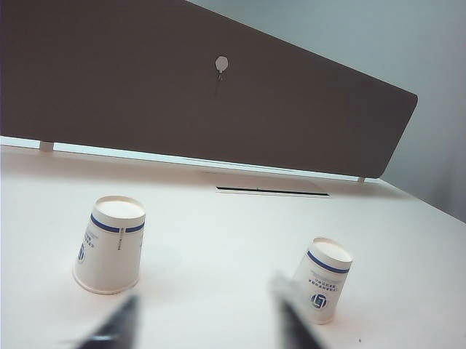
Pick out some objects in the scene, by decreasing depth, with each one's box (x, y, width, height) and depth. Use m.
1. dark brown desk partition: [1, 0, 416, 177], 0.682 m
2. white paper cup: [293, 237, 59, 87], 0.393 m
3. white paper cup: [73, 196, 72, 98], 0.336 m

